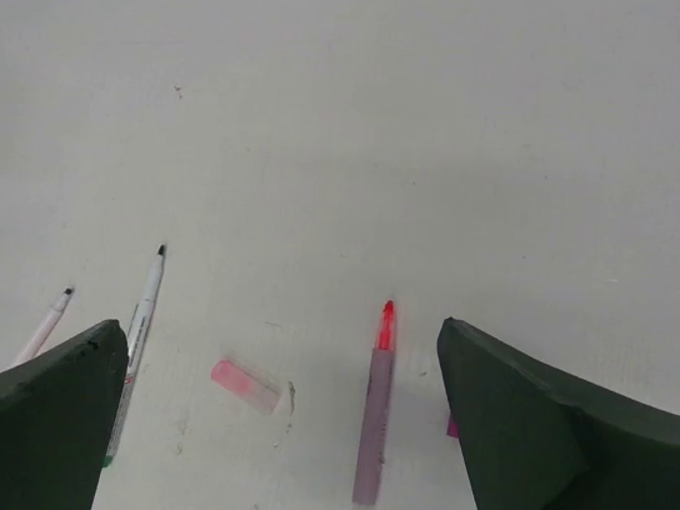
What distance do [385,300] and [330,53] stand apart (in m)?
0.157

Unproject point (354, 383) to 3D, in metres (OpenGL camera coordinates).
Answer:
(0.007, -0.066, -0.280)

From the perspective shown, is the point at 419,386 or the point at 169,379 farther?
the point at 169,379

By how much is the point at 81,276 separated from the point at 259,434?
159mm

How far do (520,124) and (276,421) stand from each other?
0.664 feet

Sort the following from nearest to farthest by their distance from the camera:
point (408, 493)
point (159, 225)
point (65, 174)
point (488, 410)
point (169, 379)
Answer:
point (488, 410), point (408, 493), point (169, 379), point (159, 225), point (65, 174)

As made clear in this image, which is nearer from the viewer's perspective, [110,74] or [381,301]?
[381,301]

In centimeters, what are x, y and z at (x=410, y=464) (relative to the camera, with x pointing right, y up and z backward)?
(3.4, -10.2, -26.4)

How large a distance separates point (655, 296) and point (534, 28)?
154mm

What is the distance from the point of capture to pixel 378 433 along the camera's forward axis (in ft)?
0.878

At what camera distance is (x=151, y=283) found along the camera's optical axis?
1.054 ft

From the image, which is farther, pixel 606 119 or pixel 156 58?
pixel 156 58

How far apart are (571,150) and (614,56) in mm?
54

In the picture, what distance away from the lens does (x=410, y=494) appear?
261 mm

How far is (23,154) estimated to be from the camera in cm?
37.8

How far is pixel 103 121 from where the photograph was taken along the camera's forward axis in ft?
1.200

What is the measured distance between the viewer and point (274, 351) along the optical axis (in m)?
0.294

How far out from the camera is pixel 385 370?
0.895 feet

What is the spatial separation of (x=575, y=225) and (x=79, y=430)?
24.1 centimetres

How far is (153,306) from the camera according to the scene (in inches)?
12.57

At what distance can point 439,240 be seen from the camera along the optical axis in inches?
11.32

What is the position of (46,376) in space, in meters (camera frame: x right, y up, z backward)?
(-0.055, -0.023, -0.096)

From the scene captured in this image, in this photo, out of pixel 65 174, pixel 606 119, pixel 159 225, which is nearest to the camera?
pixel 606 119
